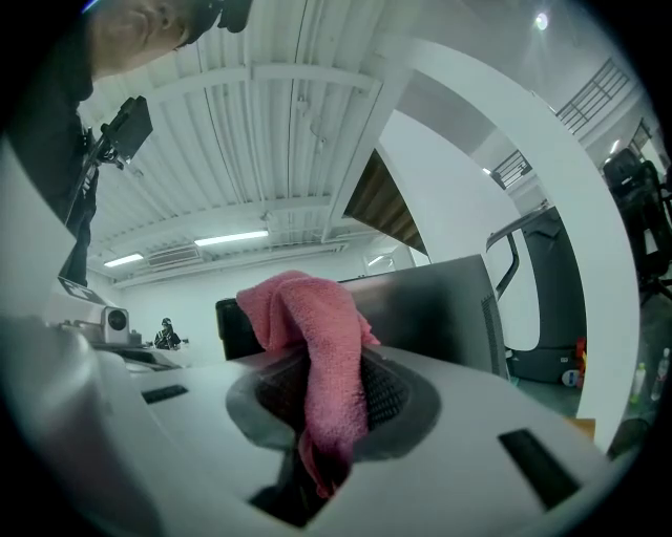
- the spot at (390, 235) observed depth (cm): 295
- depth reading for the spot at (272, 187) (cm): 204
- nearer of the spot at (351, 190) and the spot at (250, 270): spot at (351, 190)
- further back: the spot at (357, 255) or the spot at (355, 229): spot at (357, 255)
- the spot at (351, 256) distance from lens (cm): 421
